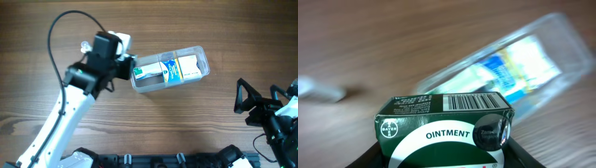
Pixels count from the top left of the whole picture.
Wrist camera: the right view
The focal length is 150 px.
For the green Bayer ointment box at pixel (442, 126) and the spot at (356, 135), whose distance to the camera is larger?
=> the spot at (356, 135)
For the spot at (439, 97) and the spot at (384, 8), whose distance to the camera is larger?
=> the spot at (384, 8)
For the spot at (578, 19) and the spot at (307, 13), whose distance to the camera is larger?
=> the spot at (578, 19)
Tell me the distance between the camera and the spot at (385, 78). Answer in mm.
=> roughly 323 mm
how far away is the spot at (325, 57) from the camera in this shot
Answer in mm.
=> roughly 316 mm
